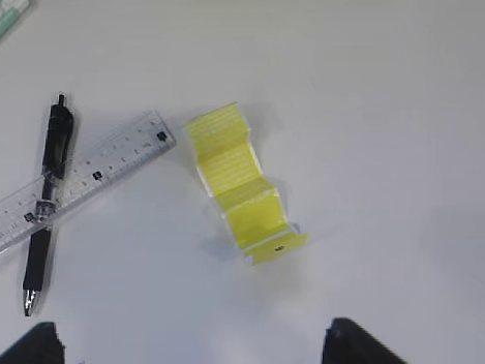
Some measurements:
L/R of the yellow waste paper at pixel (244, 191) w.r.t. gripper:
right
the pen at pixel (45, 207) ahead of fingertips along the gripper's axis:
203 millimeters
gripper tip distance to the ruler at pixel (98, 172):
226 millimeters
